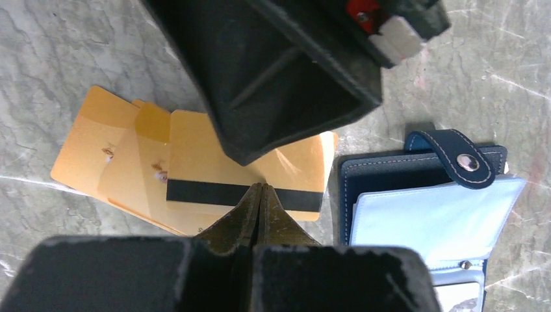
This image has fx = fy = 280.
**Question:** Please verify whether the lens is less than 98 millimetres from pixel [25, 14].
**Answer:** no

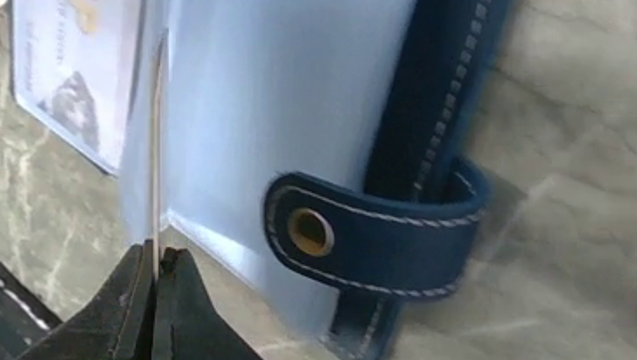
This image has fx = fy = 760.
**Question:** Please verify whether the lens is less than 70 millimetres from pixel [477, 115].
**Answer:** no

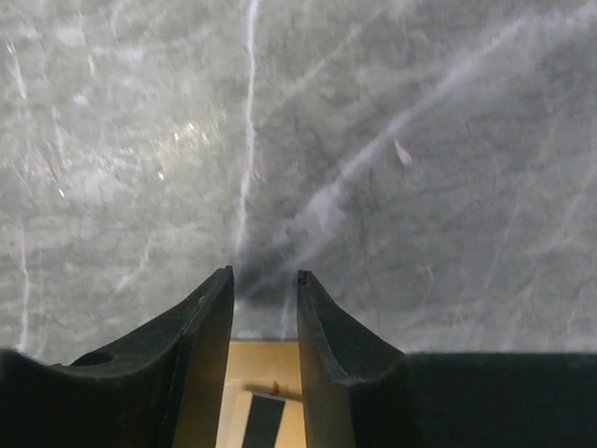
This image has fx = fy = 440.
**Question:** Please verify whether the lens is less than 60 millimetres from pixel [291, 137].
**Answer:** no

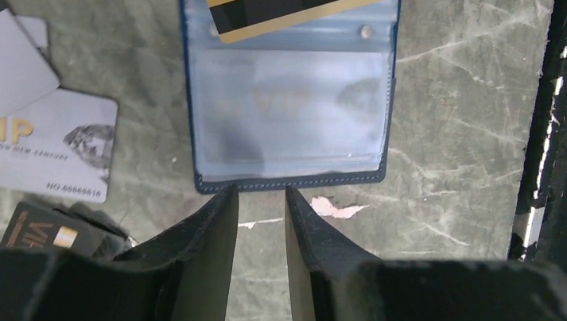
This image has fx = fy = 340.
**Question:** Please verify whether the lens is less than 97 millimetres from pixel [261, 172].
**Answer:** no

